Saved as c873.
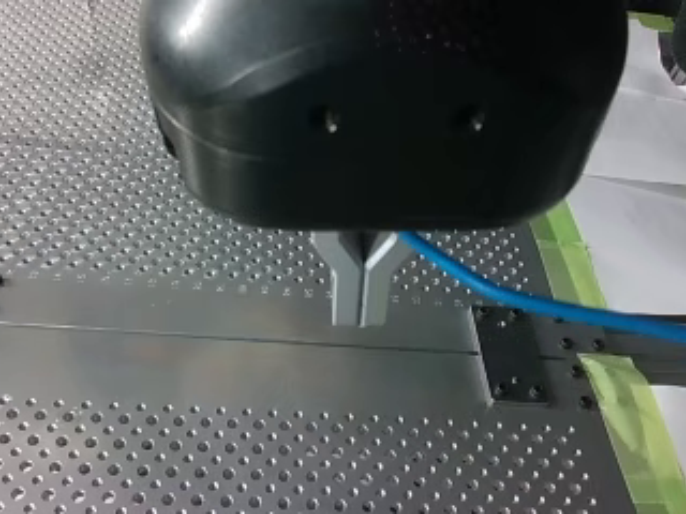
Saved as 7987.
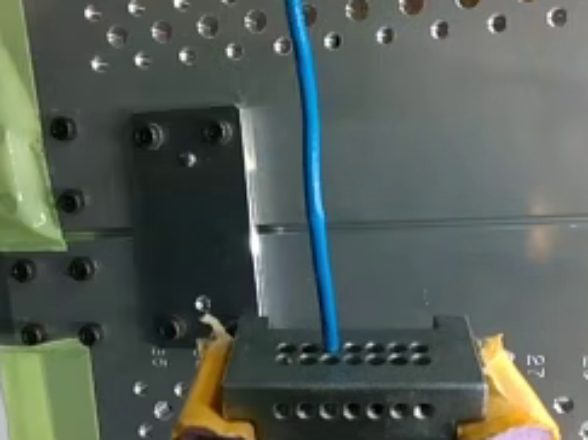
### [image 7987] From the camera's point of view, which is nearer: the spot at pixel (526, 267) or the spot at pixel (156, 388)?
spot at pixel (526, 267)

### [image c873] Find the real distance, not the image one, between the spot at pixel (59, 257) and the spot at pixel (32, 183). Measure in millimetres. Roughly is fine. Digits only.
107

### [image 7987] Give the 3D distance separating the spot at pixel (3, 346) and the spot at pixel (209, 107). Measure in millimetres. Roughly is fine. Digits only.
155

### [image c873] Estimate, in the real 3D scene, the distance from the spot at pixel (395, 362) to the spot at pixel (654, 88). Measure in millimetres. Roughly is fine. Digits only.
694

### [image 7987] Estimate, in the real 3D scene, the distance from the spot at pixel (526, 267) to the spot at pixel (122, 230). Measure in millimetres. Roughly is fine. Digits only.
169

